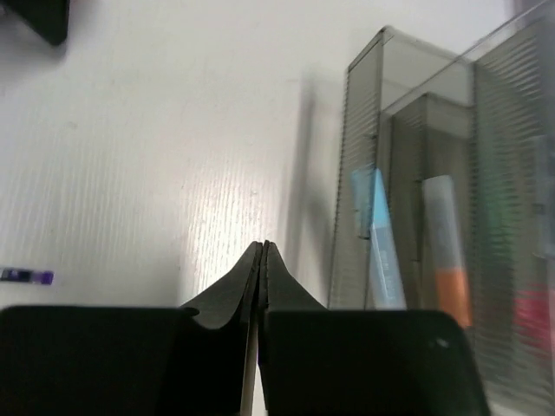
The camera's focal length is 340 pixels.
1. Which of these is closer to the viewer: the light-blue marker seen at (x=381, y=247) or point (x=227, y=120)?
light-blue marker seen at (x=381, y=247)
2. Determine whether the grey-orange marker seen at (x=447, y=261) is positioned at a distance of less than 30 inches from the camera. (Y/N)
Y
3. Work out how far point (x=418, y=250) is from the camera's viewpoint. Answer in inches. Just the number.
11.3
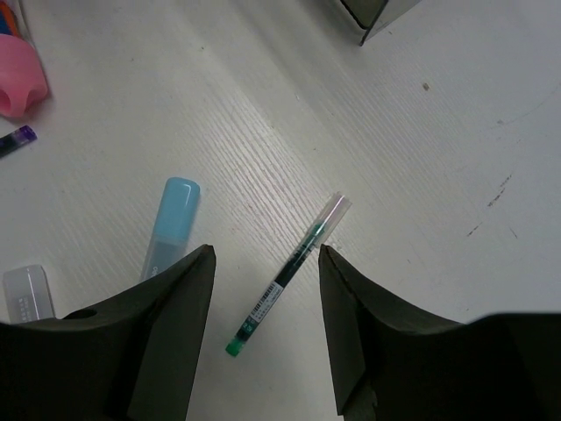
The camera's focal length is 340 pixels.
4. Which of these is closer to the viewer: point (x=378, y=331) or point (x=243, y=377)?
point (x=378, y=331)
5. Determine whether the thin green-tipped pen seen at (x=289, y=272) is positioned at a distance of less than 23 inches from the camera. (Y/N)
Y
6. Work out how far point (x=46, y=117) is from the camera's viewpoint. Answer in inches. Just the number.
9.6
